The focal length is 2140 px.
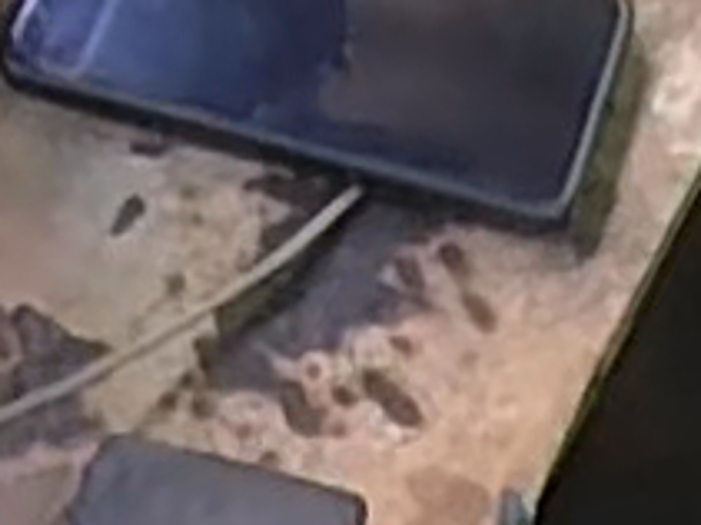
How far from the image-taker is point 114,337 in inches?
21.81

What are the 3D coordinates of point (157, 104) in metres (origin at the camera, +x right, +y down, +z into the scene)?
(-0.052, -0.043, 0.585)

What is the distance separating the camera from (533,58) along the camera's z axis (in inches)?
22.67

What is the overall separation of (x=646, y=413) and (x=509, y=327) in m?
0.464

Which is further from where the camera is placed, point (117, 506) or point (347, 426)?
point (347, 426)

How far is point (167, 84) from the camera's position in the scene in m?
0.588

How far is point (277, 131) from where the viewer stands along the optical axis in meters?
0.581

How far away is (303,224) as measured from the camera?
0.569m

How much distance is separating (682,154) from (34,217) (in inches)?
6.85

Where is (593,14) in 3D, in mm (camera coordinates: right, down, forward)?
(66, -67, 579)

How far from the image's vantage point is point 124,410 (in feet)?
1.782

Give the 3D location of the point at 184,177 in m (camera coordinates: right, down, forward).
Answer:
(-0.045, -0.023, 0.577)

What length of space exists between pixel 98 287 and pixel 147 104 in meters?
0.057

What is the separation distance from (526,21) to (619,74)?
0.098ft

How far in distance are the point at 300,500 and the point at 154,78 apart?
0.148m

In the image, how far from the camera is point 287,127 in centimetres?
58.1

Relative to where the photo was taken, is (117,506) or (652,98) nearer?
(117,506)

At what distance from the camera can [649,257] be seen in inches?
22.09

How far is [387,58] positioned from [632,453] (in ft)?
1.511

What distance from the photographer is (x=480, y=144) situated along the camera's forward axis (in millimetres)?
569

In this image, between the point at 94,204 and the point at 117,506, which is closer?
the point at 117,506
